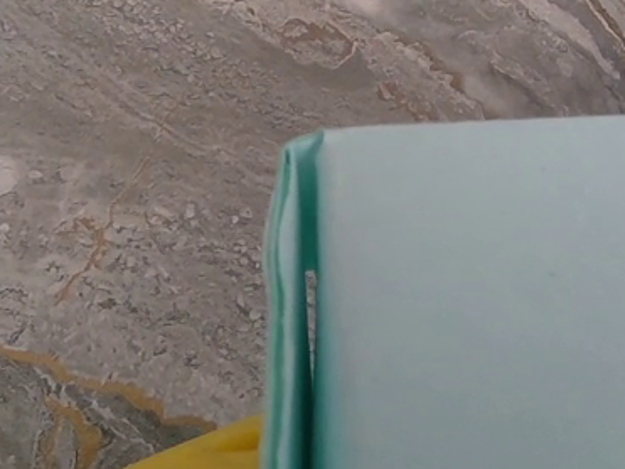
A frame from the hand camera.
From pixel (x=83, y=252), how far is pixel (x=486, y=93)?
[1] 12.6 cm
[2] 5.6 cm
[3] 3.8 cm
[4] 8.4 cm
Answer:
[1]
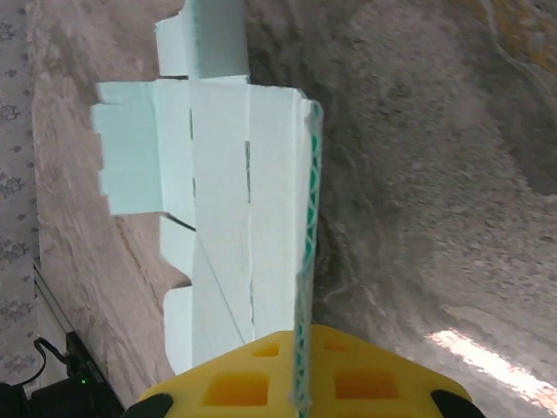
From pixel (x=14, y=376), how far is pixel (x=256, y=387)?
[1] 157.3 cm
[2] 89.8 cm
Answer:
[2]
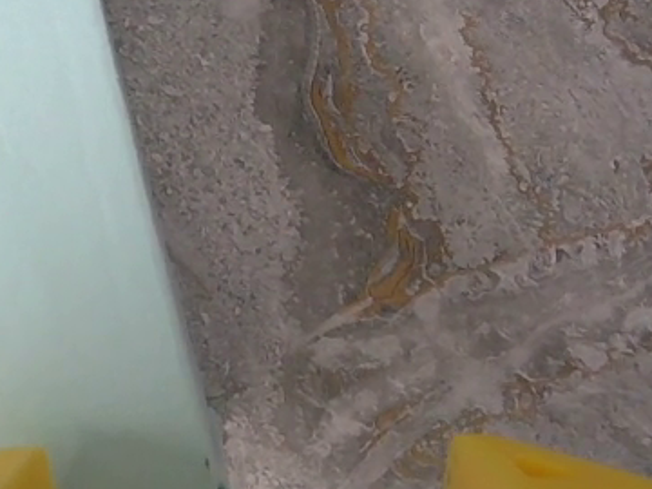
From pixel (x=379, y=38), how far is pixel (x=444, y=357)?
[1] 9.7 cm
[2] 6.7 cm
[3] 14.1 cm
[4] 4.6 cm
Answer:
[1]
